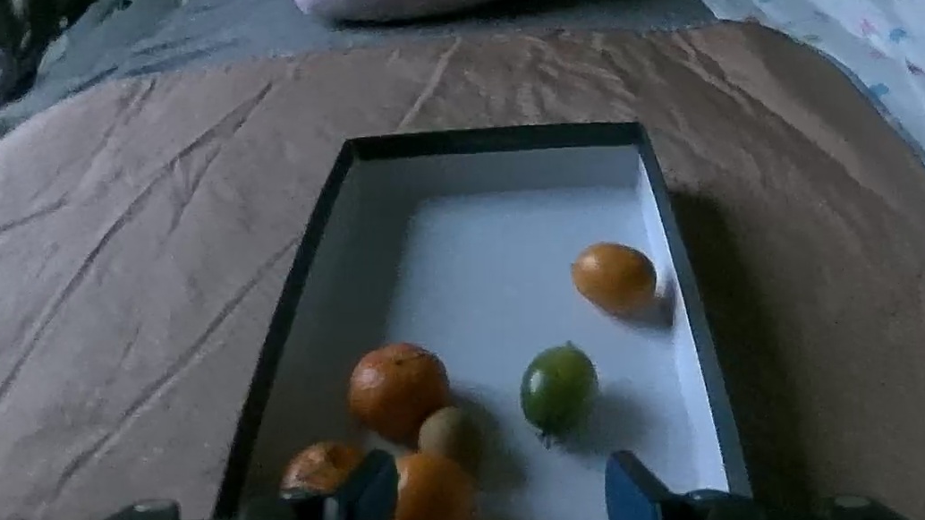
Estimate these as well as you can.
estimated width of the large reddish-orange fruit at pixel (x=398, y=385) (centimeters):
3.4
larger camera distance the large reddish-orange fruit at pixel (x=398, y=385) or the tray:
tray
